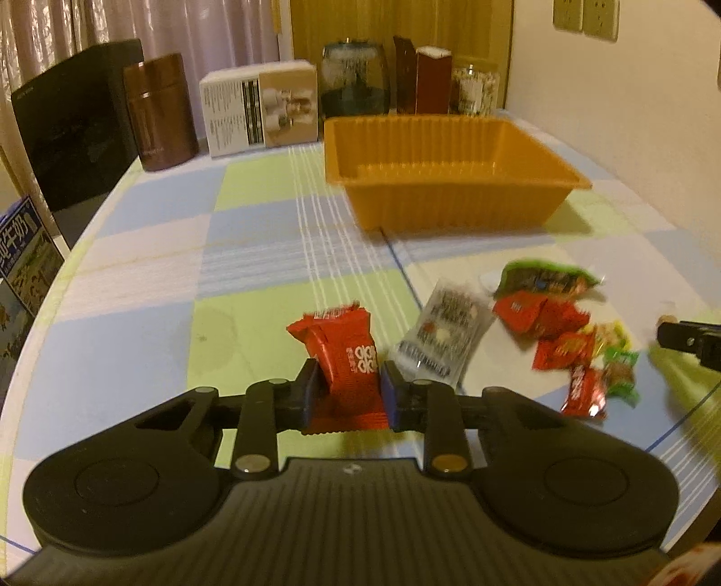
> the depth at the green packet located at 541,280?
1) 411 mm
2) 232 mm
2
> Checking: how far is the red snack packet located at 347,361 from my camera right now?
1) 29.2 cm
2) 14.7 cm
2
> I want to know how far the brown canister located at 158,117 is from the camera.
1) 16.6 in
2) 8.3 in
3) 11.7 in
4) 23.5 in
1
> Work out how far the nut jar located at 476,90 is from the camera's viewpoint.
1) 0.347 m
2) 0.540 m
2
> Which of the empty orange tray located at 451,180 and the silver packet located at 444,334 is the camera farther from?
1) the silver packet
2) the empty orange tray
2
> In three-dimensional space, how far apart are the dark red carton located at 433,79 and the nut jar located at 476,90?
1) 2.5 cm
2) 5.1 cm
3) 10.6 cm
3
